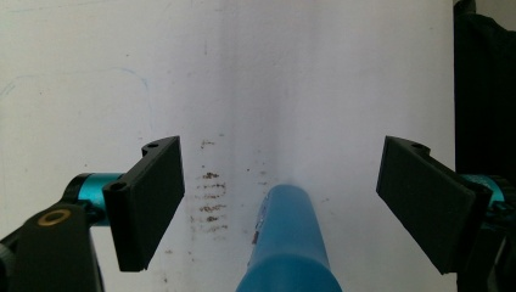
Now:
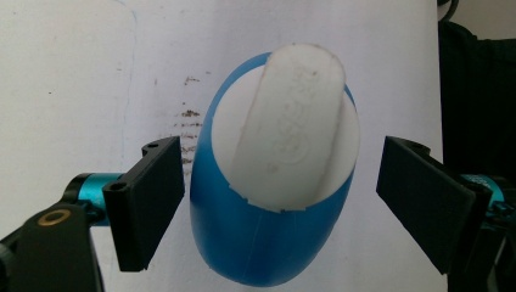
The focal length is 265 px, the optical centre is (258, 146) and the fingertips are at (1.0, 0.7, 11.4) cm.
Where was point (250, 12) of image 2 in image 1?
[255, 68]
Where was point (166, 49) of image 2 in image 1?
[179, 114]
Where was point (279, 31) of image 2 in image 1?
[286, 85]
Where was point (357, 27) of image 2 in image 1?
[365, 72]
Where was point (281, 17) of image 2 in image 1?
[287, 70]
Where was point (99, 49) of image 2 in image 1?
[119, 120]
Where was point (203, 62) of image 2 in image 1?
[216, 125]
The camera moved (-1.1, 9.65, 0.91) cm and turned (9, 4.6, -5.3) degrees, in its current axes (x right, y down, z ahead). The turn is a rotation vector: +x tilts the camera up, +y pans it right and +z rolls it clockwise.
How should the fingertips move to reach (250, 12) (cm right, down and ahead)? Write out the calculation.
In image 1: (255, 68)
Lens distortion: small
Corrected for the turn = (255, 68) rotated by (-9, -4.6, 5.3) degrees = (239, 110)
Parallax in y = 110 - 12 = 98 px
Pixels from centre = 110 - 146 = -36 px
Depth = (focal length · move down - pixels from centre · move ahead) / parallax = (265 · 9.65 - (-36) · 0.91) / 98 = (2557.25 - (-32.76)) / 98 = 2590.01 / 98 = 26.4 cm
Right of the camera = (x - centre x) · depth / focal length = (250 - 258) · 26.4 / 265 = -0.8 cm
Down from the camera = (y - centre y) · depth / focal length = (12 - 146) · 26.4 / 265 = -13.3 cm
From the fingertips = (right, down, depth) - fingertips = (-0.8, -13.3, 26.4) - (1.0, 0.7, 11.4) = (-1.8, -14.0, 15.0) cm
Between the fingers? no
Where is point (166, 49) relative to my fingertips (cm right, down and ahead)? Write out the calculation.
In image 1: (179, 114)
Lens distortion: small
Corrected for the turn = (179, 114) rotated by (-9, -4.6, 5.3) degrees = (157, 147)
Parallax in y = 147 - 49 = 98 px
Pixels from centre = 147 - 146 = 1 px
Depth = (focal length · move down - pixels from centre · move ahead) / parallax = (265 · 9.65 - 1 · 0.91) / 98 = (2557.25 - 0.91) / 98 = 2556.34 / 98 = 26.1 cm
Right of the camera = (x - centre x) · depth / focal length = (166 - 258) · 26.1 / 265 = -9.1 cm
Down from the camera = (y - centre y) · depth / focal length = (49 - 146) · 26.1 / 265 = -9.6 cm
From the fingertips = (right, down, depth) - fingertips = (-9.1, -9.6, 26.1) - (1.0, 0.7, 11.4) = (-10.1, -10.3, 14.7) cm
Between the fingers? no
